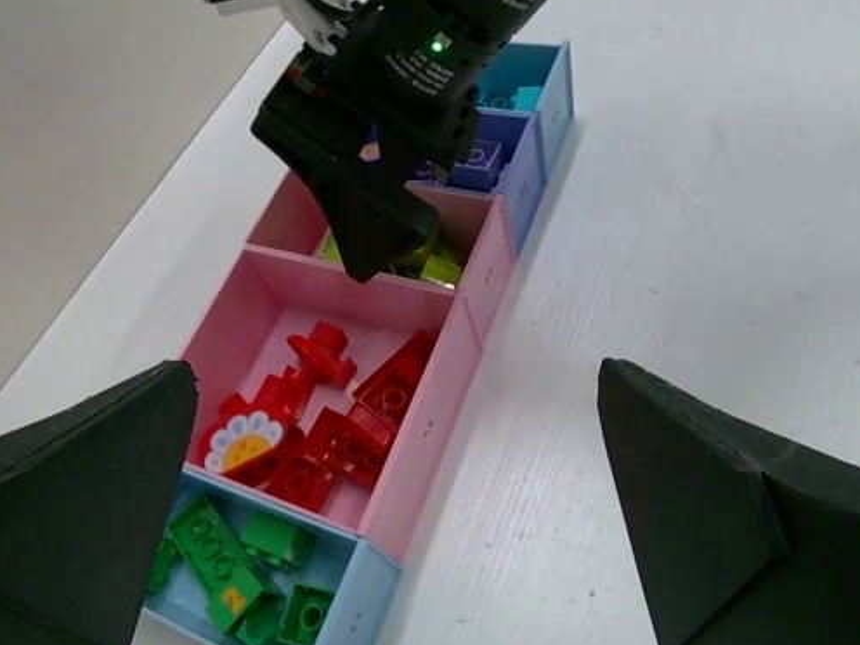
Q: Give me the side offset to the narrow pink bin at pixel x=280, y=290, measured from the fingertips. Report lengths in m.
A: left 0.093
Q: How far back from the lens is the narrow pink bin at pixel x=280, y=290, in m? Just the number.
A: 0.494
